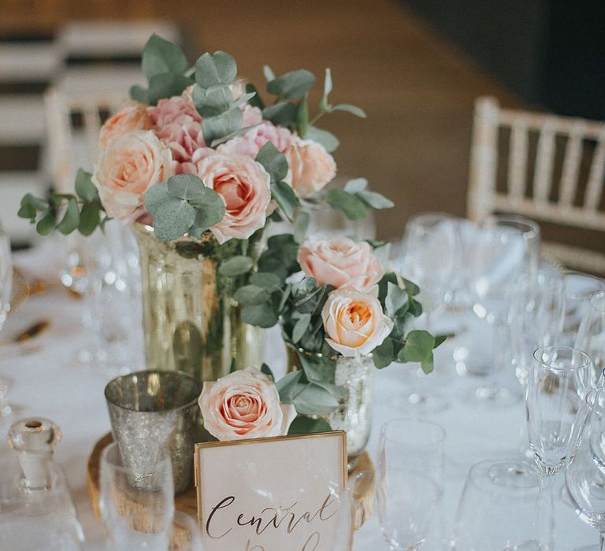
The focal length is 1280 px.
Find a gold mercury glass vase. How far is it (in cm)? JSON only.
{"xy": [191, 309], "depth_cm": 135.4}
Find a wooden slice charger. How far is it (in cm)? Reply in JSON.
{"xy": [191, 497], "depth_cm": 130.2}
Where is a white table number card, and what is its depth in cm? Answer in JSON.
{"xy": [271, 492], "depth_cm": 118.9}
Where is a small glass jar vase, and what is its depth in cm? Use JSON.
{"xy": [351, 400], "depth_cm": 131.6}
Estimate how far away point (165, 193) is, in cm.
123.0
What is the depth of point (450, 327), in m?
1.737
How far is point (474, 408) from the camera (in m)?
1.541
